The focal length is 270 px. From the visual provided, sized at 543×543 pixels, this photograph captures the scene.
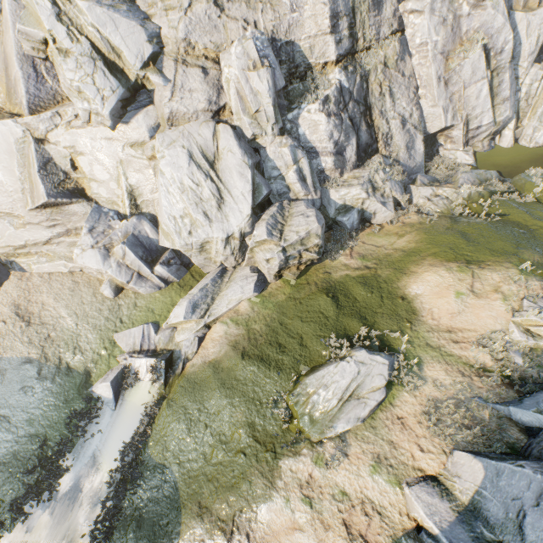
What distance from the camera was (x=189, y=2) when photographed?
1183cm

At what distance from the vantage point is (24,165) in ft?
42.4

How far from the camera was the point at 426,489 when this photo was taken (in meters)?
7.21

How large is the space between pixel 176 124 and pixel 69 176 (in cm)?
577

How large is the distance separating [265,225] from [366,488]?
9.55 m

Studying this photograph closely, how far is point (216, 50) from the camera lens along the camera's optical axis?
12430mm

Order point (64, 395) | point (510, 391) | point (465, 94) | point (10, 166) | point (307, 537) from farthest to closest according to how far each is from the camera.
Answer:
point (465, 94)
point (10, 166)
point (64, 395)
point (510, 391)
point (307, 537)

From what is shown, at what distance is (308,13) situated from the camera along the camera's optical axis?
12.2 metres

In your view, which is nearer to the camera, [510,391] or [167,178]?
[510,391]

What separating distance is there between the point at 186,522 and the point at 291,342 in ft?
21.5

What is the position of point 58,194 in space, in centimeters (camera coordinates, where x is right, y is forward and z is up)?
(-1031, 1317, 373)

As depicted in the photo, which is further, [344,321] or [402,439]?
[344,321]

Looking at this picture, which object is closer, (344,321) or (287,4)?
(344,321)

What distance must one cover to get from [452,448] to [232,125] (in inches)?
592

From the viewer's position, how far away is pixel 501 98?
14.6 m

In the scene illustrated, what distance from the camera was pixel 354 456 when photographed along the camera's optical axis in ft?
26.8

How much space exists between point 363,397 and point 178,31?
1675 centimetres

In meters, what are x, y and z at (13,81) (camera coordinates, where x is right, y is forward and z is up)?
(-11.89, 12.49, 8.73)

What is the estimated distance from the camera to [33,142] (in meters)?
12.8

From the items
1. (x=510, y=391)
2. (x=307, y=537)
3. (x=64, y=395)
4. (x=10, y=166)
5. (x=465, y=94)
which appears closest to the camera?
(x=307, y=537)

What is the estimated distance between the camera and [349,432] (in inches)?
339

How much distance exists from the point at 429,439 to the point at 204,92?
16.1 meters

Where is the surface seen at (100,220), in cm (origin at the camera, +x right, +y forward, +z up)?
(-840, 1334, 252)
